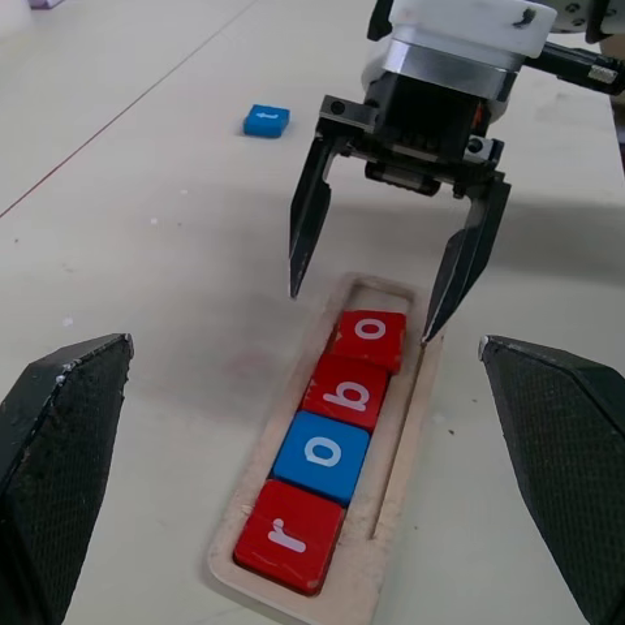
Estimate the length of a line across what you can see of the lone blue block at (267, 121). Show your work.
True span ≈ 3.4 cm
Edges: (244, 119), (288, 124)
Span in pixels = √((288 − 244)² + (124 − 119)²) = 44 px
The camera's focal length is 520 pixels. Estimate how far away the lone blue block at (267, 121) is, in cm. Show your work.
Distance from the camera = focal length × true span / span in pixels = 520 × 3.4 / 44 = 40.2 cm
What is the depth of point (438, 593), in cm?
17.2
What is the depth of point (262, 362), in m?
0.244
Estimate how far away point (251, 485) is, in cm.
20.1
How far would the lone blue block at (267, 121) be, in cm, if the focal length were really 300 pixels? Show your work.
Distance from the camera = focal length × true span / span in pixels = 300 × 3.4 / 44 = 23.2 cm
